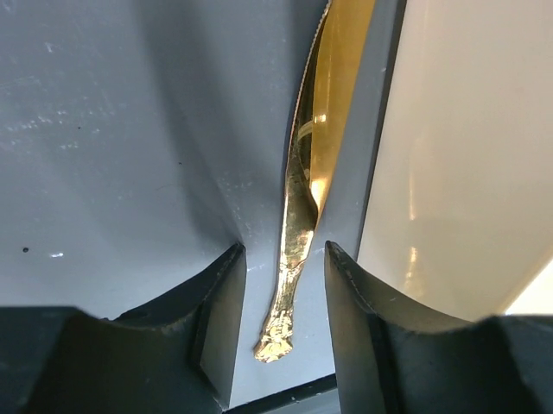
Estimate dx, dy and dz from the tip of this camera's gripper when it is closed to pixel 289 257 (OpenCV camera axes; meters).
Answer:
(0.003, 0.004, 0.009)

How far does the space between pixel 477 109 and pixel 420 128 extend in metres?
0.023

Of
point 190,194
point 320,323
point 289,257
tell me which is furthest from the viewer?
point 320,323

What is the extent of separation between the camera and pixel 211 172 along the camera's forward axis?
118 millimetres

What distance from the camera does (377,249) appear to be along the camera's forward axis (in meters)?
0.152

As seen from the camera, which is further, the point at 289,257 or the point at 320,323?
the point at 320,323

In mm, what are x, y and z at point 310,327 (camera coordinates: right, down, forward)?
(20, 79, 223)

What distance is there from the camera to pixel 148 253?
0.445ft

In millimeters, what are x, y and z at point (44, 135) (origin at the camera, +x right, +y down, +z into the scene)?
(-66, -20, 94)

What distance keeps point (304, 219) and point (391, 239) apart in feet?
0.118

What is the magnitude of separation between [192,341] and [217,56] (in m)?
0.073

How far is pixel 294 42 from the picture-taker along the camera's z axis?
0.095 m

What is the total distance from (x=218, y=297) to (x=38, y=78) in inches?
2.85

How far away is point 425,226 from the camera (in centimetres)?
10.8

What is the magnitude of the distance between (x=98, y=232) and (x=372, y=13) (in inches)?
4.56

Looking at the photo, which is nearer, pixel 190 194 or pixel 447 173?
pixel 447 173

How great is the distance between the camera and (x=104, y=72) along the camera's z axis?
0.087 m

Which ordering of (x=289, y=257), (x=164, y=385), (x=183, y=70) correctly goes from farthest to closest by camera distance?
(x=289, y=257), (x=183, y=70), (x=164, y=385)

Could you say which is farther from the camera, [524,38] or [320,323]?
[320,323]

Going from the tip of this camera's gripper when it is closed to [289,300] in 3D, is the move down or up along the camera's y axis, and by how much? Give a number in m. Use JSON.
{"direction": "down", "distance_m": 0.032}

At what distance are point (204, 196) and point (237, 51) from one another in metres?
0.052

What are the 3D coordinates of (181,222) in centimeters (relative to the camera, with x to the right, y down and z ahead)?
(-3.8, 0.6, 12.9)

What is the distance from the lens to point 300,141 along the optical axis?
11.6 cm

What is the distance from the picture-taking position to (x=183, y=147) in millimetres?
108

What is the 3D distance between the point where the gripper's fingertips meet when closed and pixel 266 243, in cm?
0.8

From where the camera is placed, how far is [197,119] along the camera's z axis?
0.103 meters

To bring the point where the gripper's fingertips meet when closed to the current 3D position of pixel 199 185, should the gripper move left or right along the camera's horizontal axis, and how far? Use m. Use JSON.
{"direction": "left", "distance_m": 0.030}
